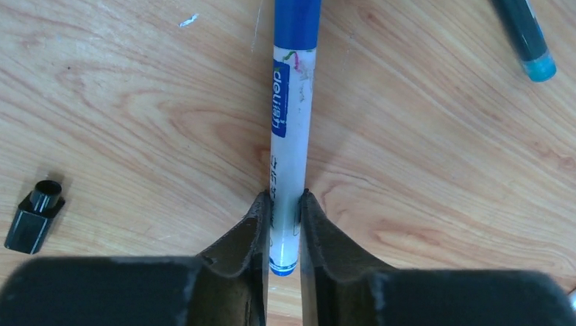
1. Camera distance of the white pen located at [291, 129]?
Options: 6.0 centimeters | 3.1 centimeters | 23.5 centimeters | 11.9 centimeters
11.9 centimeters
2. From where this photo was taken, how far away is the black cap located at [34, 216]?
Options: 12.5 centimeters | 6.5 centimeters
12.5 centimeters
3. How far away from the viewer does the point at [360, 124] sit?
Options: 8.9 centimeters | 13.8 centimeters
13.8 centimeters
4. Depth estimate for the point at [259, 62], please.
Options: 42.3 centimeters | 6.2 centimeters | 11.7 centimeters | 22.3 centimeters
11.7 centimeters
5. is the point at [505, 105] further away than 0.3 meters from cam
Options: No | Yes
No
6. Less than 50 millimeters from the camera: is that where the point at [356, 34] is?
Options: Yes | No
No
